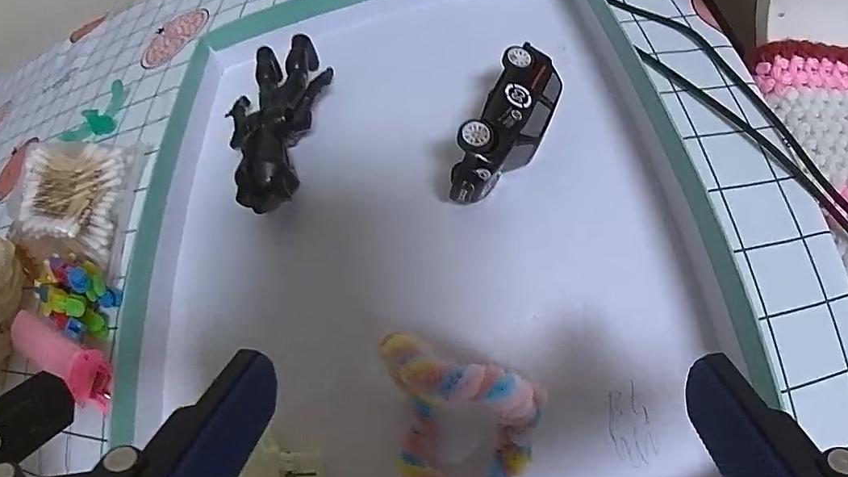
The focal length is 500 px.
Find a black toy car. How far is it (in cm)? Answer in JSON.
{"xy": [497, 140], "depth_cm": 18.0}
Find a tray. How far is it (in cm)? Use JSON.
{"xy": [591, 275], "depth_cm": 18.1}
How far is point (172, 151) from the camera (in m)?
0.225
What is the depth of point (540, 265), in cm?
18.6
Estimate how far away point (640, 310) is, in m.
0.171
